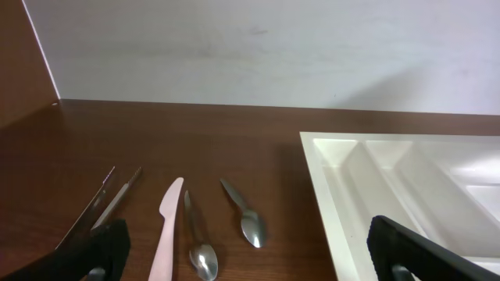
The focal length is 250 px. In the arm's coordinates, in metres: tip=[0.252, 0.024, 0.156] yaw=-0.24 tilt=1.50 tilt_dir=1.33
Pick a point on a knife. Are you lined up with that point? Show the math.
Knife: pixel (168, 226)
Where the gripper would land if lowered vertically: below the picture
Offset right in the picture ≈ -0.095 m
Offset up in the picture ≈ 0.144 m
Picture right, in the arm's axes = (cos(yaw), sin(yaw)) = (cos(-0.24), sin(-0.24)) = (0.971, -0.238)
Picture up, in the arm's axes = (-sin(yaw), cos(yaw)) = (0.238, 0.971)
Move = offset right × picture right + offset up × picture up = -0.095 × (0.971, -0.238) + 0.144 × (0.238, 0.971) = (-0.058, 0.162) m
New position = tip + move = (0.252, 0.024) + (-0.058, 0.162) = (0.194, 0.186) m
Length of the move = √((-0.058)² + 0.162²) = 0.172 m
Lined up (within 0.02 m)? 0.172 ≥ 0.02, so no
